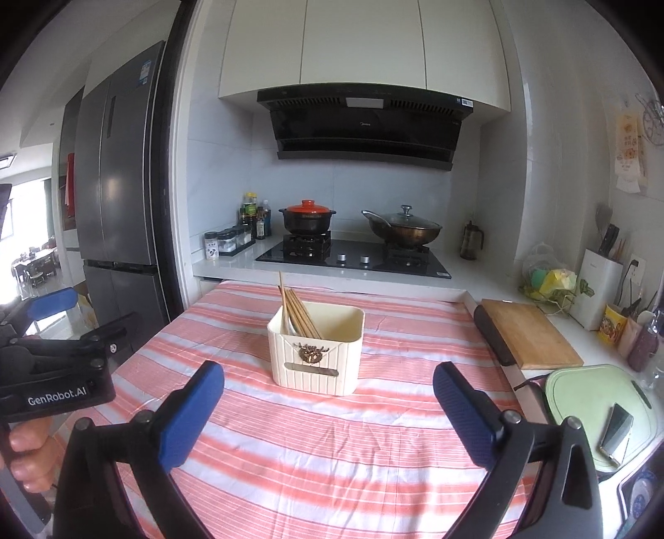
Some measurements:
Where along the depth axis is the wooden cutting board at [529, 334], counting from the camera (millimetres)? 473 mm
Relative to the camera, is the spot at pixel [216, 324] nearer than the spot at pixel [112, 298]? yes
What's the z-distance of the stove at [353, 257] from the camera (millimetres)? 1035 mm
